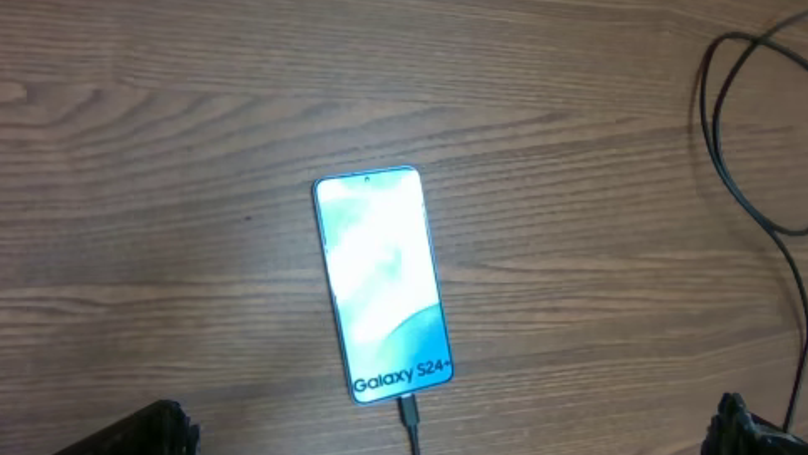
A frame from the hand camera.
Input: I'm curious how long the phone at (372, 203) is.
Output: 15.6 cm or so.
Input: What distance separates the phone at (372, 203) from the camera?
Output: 38.1 cm.
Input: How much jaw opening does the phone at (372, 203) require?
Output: Close to 7.4 cm.
